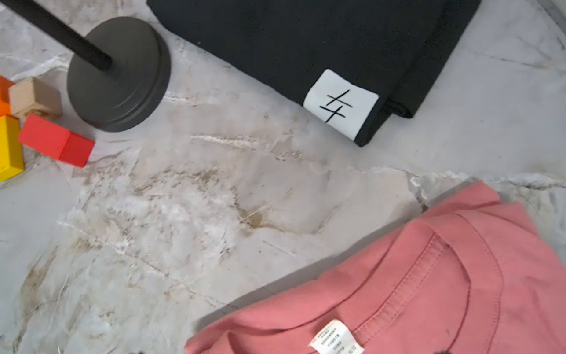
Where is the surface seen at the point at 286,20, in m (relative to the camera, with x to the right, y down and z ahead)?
(0.003, -0.124, 0.264)

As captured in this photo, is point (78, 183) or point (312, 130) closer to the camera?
point (312, 130)

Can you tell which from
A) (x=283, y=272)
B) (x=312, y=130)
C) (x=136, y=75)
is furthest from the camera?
(x=136, y=75)

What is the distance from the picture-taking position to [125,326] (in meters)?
0.257

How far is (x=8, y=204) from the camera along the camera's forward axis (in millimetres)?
319

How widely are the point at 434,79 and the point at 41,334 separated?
40.6cm

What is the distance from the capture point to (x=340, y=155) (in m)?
0.248

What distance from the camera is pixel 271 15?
0.882 ft

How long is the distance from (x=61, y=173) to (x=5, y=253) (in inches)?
3.75

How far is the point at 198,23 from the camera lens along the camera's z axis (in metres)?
0.284

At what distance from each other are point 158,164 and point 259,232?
11.8 cm

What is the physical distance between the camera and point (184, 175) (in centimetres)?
27.7

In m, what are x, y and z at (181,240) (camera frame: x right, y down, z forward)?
(-0.090, 0.053, 0.263)

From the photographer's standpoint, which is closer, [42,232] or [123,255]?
[123,255]

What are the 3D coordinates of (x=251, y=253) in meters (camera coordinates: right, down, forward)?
(-0.026, 0.060, 0.245)

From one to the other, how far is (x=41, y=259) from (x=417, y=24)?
39.5cm

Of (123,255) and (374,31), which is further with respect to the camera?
(123,255)

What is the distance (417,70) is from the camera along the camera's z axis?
23.4 cm

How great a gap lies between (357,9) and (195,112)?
6.55 inches

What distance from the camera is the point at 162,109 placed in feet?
0.984

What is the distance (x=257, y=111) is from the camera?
0.275m

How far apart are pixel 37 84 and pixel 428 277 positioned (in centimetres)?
39.5

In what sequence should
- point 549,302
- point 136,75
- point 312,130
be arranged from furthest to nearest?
point 136,75
point 312,130
point 549,302
